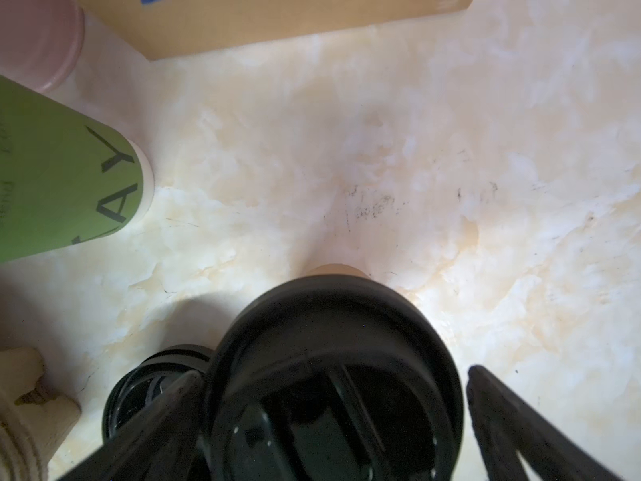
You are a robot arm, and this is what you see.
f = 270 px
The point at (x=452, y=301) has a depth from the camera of 0.18 m.
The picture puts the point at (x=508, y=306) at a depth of 0.17 m.
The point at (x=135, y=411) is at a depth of 0.18 m.
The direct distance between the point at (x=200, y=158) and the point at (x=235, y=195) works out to 0.03 m.
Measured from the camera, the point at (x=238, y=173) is 0.18 m away.
